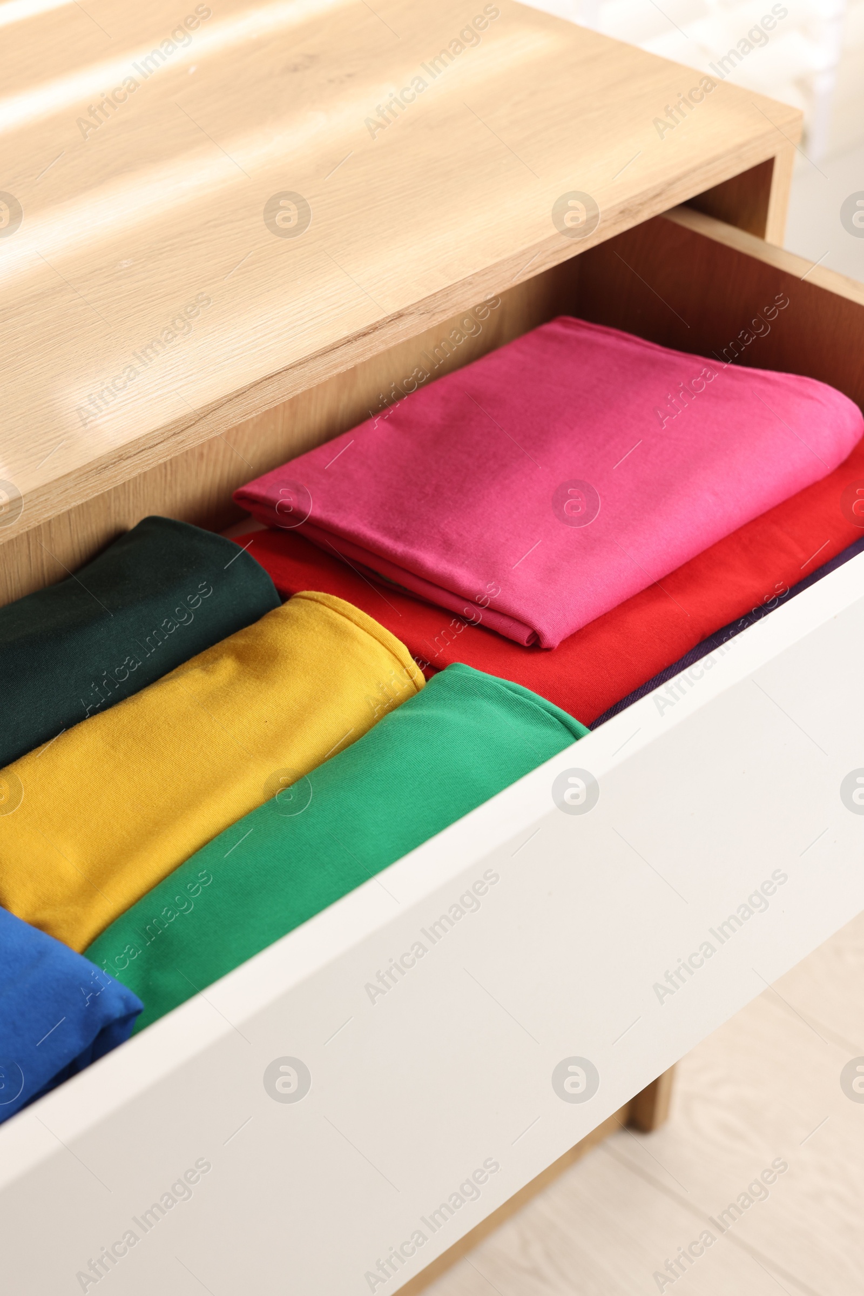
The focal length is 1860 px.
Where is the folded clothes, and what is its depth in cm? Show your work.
Position in the image: (332, 832)
Opposite edges: (118, 976), (541, 700)
Span in pixels = √((541 − 118)² + (976 − 700)²) = 505 px
Physical span ≈ 25.0 cm
Distance from the camera = focal length × physical span / span in pixels = 1860 × 25.0 / 505 = 92.1 cm
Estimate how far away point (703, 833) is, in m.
0.937
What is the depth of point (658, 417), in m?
1.167
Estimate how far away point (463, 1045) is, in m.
0.884
